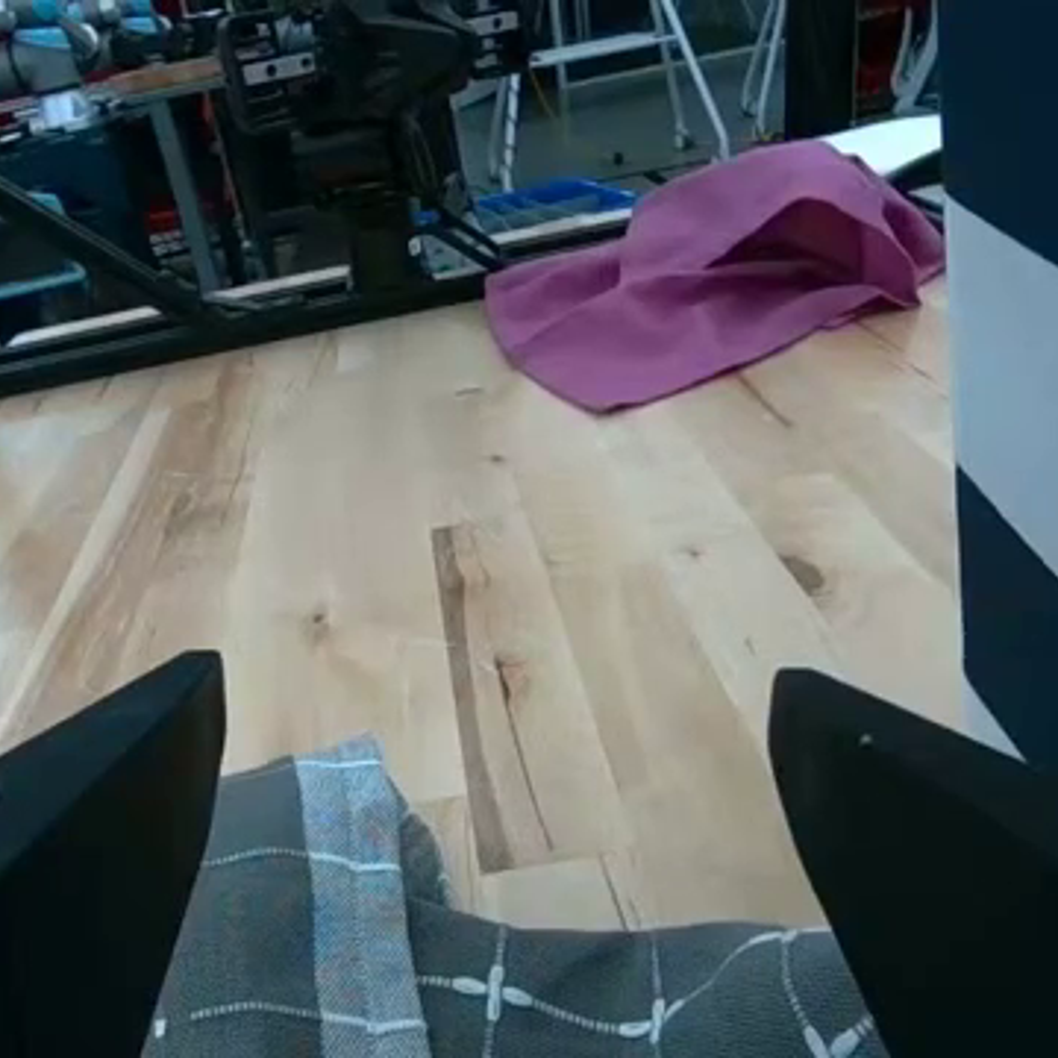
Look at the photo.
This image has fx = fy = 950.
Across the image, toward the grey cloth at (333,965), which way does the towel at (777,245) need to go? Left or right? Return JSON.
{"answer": "left"}
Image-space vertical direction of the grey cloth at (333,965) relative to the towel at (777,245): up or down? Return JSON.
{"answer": "down"}
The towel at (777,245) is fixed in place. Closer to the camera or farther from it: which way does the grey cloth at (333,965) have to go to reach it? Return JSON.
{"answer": "farther"}
